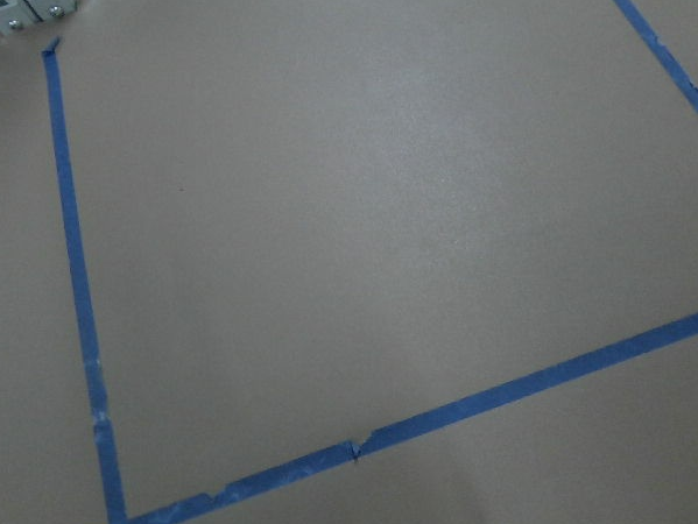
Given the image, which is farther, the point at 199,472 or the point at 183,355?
the point at 183,355

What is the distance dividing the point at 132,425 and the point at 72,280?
0.102m

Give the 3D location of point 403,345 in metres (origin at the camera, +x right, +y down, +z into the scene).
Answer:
(0.030, 0.045, 0.295)

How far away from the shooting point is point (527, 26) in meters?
0.370

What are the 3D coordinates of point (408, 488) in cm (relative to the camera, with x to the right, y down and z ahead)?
(2.9, 11.2, 26.7)

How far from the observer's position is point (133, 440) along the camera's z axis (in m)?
0.288

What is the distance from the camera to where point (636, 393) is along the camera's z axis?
273mm

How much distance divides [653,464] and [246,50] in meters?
0.358

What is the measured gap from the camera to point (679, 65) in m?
0.345

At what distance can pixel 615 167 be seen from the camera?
32.3cm

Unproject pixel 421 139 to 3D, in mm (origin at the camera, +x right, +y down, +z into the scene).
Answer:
(46, -79, 345)

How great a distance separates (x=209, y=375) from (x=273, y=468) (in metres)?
0.062

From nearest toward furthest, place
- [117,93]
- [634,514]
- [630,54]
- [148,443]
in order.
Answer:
[634,514] → [148,443] → [630,54] → [117,93]

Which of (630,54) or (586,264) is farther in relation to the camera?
(630,54)

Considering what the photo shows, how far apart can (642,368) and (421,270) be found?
124mm

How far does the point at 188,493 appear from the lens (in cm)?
27.5

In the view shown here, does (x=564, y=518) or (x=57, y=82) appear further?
(x=57, y=82)

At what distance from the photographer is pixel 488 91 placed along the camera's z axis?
35.3 cm

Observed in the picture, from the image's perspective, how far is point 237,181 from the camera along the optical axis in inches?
13.66

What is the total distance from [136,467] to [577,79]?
0.351m

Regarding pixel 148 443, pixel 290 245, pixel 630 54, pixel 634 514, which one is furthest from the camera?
pixel 630 54

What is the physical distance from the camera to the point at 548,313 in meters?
0.293

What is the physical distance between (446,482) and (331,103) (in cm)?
24.4
